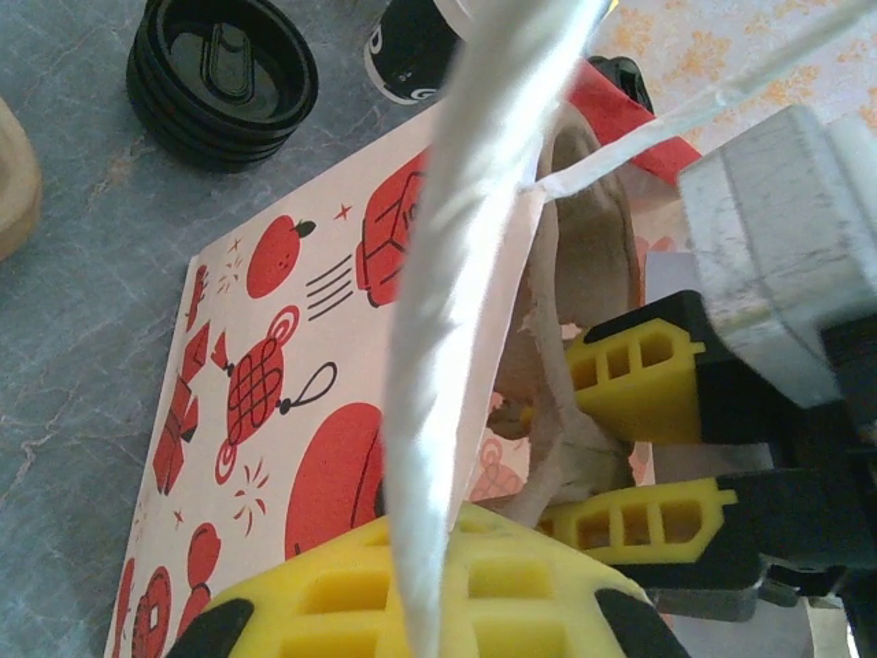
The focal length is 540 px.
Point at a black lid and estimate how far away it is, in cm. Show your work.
Location: (221, 74)
Edge pixels: (128, 85), (317, 85)
Size in pixels = 317 - 128 = 189 px
True size ≈ 9.8 cm
Distance = focal length × true size / size in pixels = 540 × 9.8 / 189 = 28.0 cm
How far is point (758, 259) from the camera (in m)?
0.084
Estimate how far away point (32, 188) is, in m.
0.211
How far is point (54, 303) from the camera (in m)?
0.265
